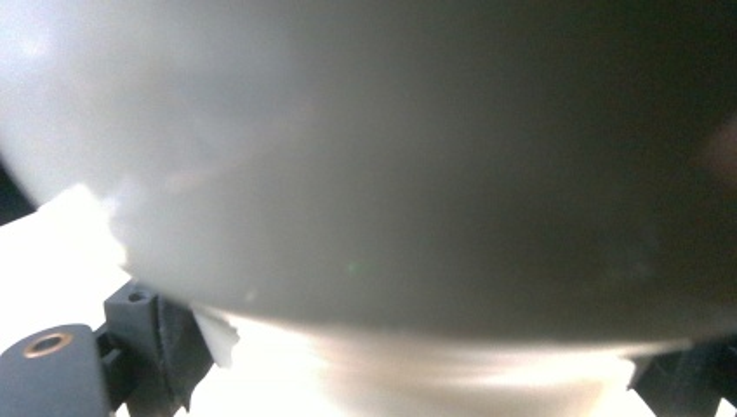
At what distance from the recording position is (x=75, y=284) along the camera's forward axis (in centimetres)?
38.8

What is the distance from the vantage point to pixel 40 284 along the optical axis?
389mm

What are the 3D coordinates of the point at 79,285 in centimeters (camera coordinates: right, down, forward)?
(-29.6, 8.0, 38.5)

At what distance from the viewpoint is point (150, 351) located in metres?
0.068

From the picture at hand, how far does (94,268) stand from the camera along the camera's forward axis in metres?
0.412

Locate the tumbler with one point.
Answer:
(391, 174)

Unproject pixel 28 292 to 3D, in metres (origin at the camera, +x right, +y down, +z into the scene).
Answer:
(-0.340, 0.085, 0.377)

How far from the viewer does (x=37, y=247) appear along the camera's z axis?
445 millimetres

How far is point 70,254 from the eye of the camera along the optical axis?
1.421ft

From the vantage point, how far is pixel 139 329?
0.067 m

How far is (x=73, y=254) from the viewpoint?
0.433 metres
